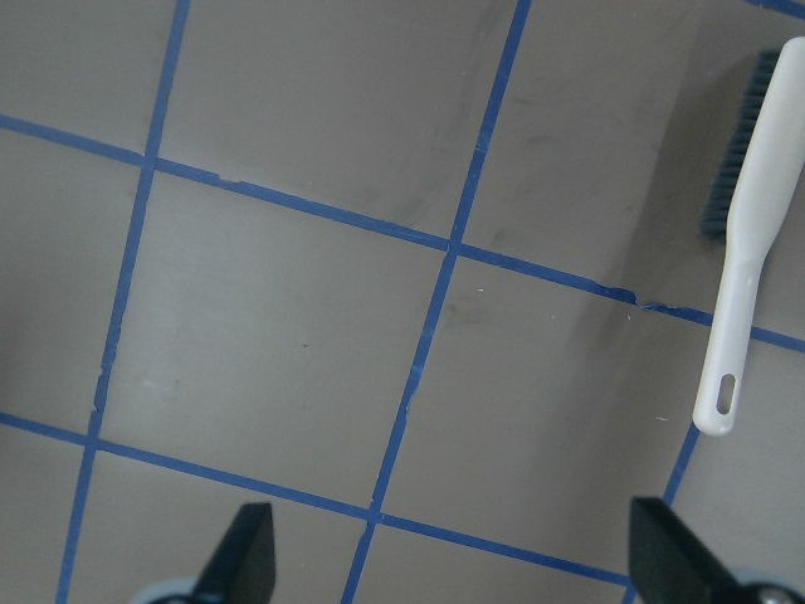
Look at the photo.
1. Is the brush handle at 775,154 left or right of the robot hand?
Right.
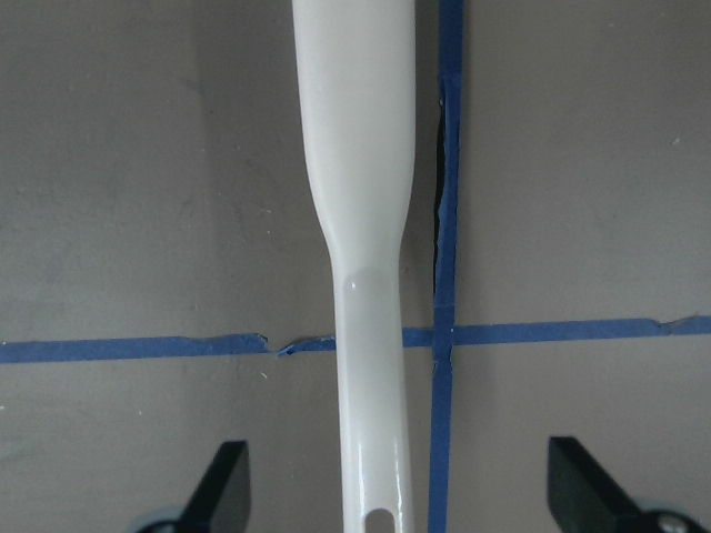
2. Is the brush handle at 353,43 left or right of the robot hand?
Left.
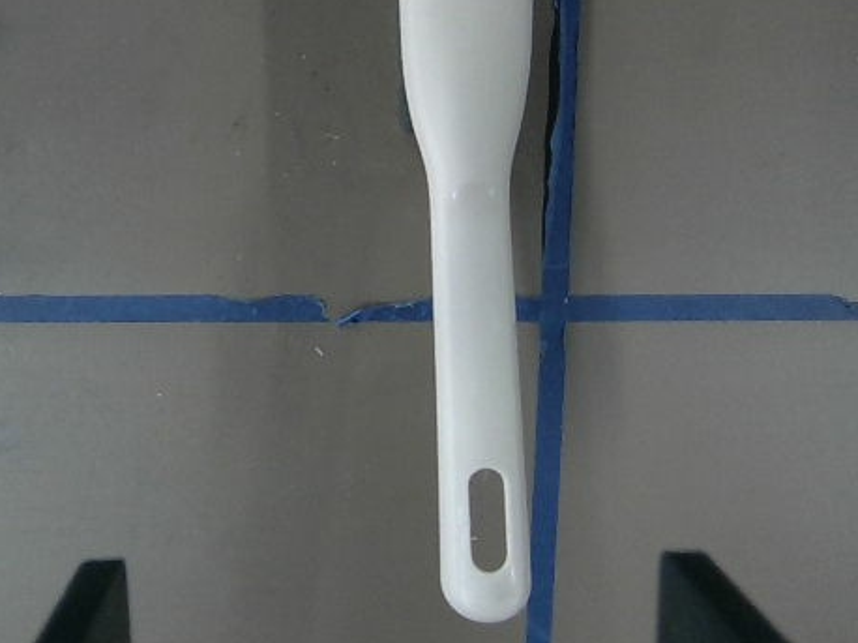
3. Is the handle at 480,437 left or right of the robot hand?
Right.
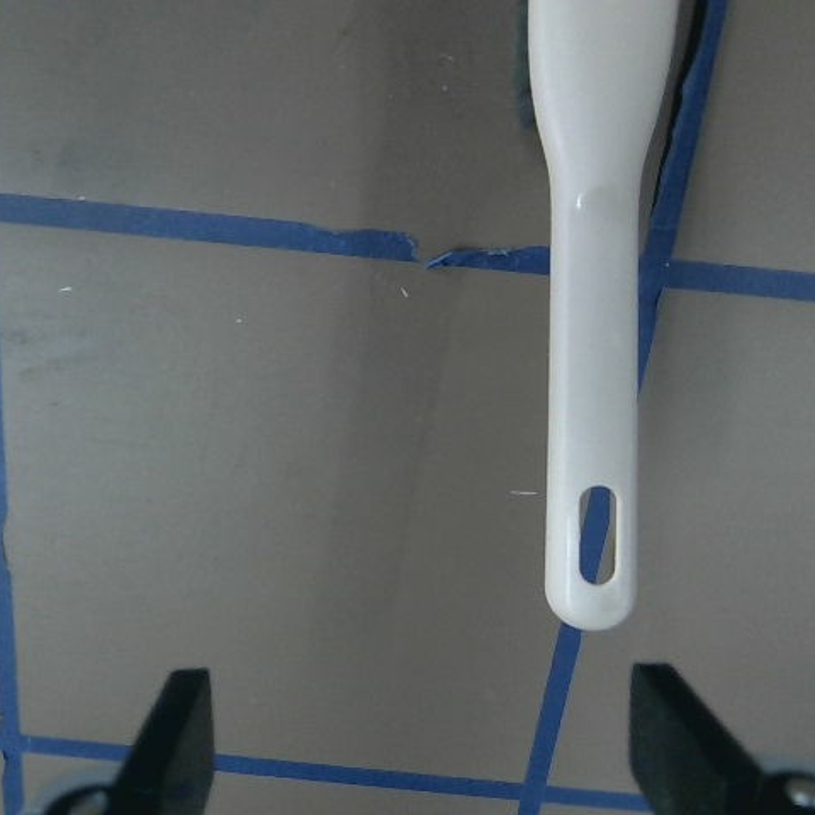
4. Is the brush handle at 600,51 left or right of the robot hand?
Right.
